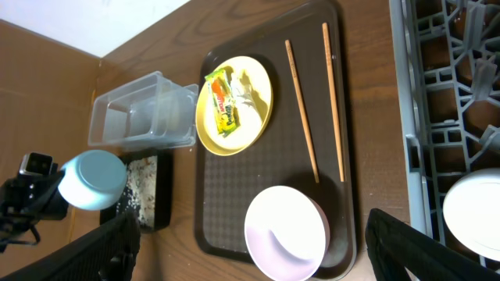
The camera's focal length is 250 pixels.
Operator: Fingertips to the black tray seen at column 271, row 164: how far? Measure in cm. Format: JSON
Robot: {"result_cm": 31.3}
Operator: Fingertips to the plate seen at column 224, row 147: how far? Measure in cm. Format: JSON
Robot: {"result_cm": 38.3}
